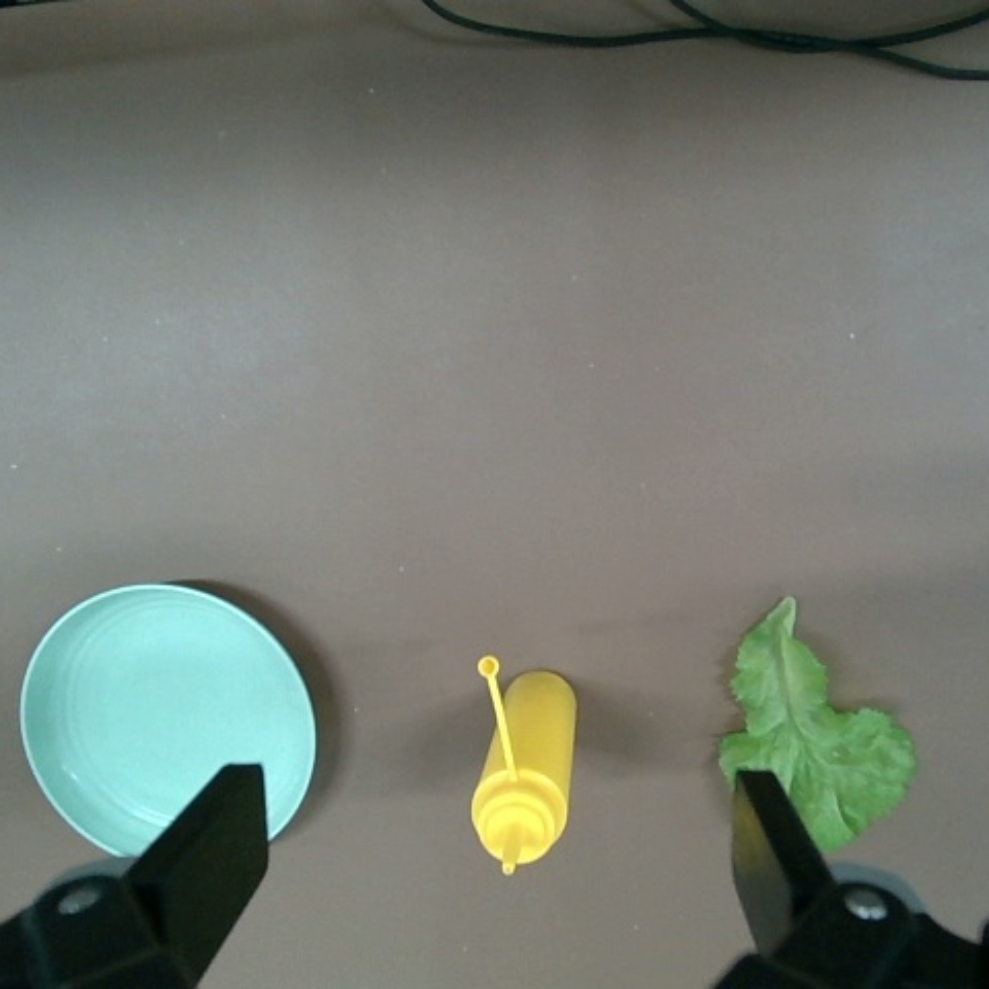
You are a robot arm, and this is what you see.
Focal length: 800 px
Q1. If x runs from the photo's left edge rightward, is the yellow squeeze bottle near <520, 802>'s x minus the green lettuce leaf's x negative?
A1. yes

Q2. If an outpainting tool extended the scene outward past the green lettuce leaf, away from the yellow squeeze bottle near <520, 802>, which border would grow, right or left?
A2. right

